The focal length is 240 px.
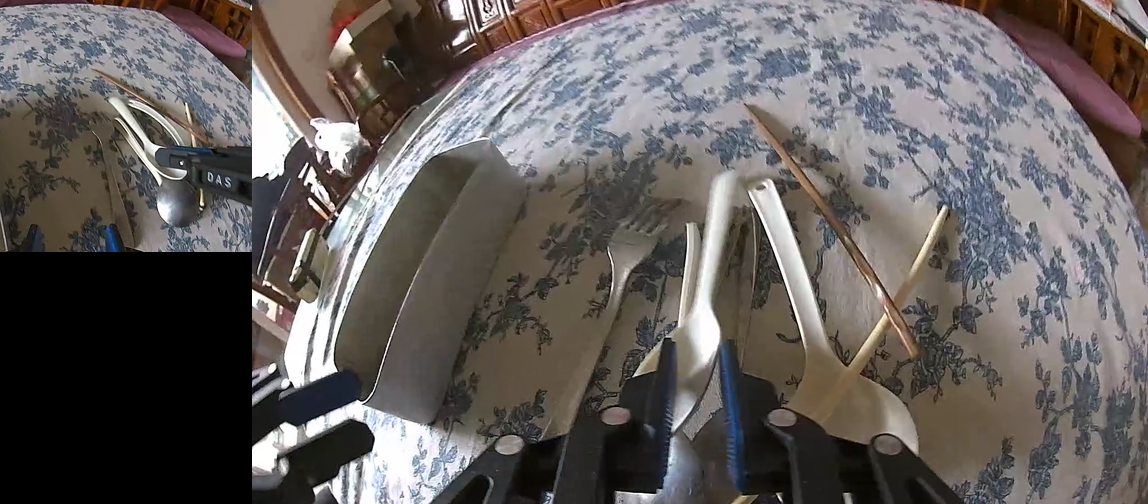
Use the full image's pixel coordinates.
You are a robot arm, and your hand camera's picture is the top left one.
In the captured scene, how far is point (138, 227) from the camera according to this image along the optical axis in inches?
8.24

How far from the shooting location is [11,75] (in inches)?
12.43

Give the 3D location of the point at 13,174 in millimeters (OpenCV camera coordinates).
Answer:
(-109, 45, 209)

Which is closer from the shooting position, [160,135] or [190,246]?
[190,246]

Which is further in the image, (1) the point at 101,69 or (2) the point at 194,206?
(1) the point at 101,69

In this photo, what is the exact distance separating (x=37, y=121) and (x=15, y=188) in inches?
3.61

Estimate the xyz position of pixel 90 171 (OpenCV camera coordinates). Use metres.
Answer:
(-0.036, 0.047, 0.237)

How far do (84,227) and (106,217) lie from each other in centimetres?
2.4

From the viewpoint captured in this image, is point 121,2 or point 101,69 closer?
point 101,69

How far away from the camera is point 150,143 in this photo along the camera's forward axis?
0.264 m

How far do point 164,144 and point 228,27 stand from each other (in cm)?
133.0

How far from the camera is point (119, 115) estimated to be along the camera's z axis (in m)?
0.310

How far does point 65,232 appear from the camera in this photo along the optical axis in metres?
0.185

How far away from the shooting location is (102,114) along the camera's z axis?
30.2 centimetres

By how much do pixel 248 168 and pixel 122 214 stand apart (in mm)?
125

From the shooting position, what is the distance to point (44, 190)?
0.678ft

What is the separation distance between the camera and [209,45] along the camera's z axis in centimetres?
101.4

